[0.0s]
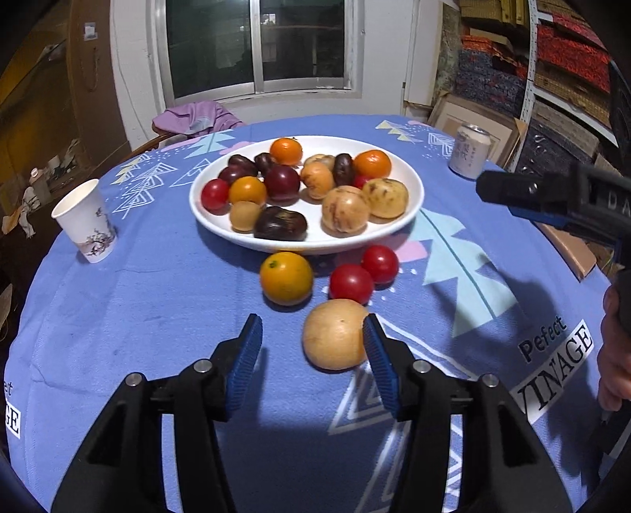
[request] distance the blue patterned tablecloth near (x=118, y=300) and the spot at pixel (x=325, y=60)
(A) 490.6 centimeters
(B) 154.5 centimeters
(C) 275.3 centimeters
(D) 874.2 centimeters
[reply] B
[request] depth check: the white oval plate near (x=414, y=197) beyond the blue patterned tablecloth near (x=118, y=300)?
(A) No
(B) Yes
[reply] B
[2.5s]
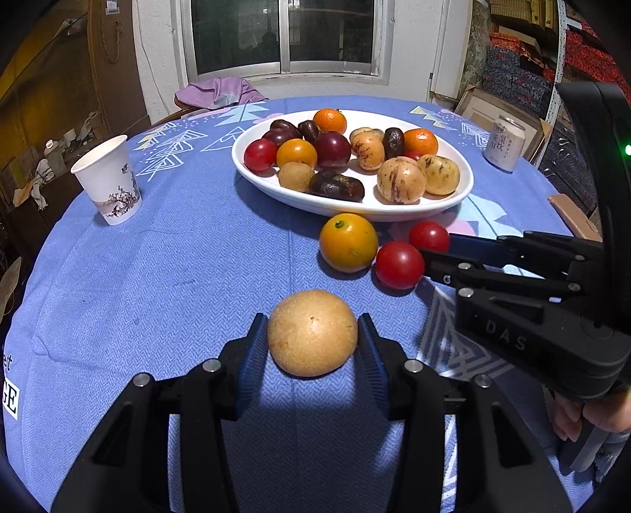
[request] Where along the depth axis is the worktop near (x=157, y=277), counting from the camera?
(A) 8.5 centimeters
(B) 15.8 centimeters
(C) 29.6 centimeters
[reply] B
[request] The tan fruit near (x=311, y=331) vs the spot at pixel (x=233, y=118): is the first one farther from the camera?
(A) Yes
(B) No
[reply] B
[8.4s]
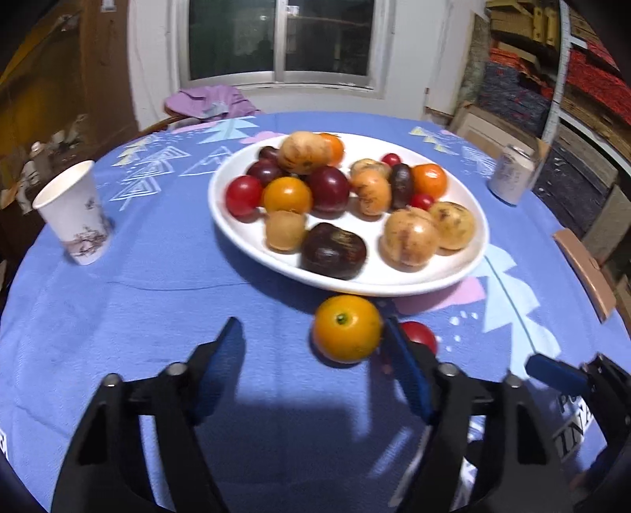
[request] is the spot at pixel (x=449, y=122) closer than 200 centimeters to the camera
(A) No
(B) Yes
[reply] B
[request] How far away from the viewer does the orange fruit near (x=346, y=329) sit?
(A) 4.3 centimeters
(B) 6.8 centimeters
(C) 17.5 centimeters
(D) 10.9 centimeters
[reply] D
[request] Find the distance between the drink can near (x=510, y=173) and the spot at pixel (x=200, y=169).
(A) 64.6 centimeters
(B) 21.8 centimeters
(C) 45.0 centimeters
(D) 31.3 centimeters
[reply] C
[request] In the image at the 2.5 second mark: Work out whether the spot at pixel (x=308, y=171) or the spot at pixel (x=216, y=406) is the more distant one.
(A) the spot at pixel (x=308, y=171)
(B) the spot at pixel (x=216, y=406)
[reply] A
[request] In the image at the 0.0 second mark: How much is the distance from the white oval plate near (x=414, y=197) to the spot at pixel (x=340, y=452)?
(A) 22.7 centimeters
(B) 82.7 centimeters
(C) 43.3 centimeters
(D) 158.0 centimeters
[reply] A
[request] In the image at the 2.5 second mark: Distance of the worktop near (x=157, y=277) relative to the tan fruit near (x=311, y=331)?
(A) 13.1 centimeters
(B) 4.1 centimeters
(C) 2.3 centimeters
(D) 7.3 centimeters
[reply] A
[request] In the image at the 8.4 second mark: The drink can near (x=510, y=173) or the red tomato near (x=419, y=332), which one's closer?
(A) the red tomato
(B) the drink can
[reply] A
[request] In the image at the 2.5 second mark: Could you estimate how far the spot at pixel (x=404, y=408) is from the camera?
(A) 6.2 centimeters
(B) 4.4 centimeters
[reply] A
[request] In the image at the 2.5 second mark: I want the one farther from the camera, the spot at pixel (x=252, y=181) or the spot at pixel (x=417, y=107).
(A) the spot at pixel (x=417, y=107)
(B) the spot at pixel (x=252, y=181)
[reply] A
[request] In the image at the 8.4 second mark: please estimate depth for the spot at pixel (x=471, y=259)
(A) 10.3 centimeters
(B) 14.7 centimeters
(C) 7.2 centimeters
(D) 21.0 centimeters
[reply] B
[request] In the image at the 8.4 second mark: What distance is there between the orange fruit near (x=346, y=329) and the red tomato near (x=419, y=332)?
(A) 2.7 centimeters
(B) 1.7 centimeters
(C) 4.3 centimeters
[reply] C
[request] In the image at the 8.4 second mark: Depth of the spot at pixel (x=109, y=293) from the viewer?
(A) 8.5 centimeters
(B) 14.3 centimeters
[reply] B
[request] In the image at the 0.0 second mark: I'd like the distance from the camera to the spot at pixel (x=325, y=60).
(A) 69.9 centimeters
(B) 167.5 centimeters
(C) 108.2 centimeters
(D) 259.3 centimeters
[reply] C
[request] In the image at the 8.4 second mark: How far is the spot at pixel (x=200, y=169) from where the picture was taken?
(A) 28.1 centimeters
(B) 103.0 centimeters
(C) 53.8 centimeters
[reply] A
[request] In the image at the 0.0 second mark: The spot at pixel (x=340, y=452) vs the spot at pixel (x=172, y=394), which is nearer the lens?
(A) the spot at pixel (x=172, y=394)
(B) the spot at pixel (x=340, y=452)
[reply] A
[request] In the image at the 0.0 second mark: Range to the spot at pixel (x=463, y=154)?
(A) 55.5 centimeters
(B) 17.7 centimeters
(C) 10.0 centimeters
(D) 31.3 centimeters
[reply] D
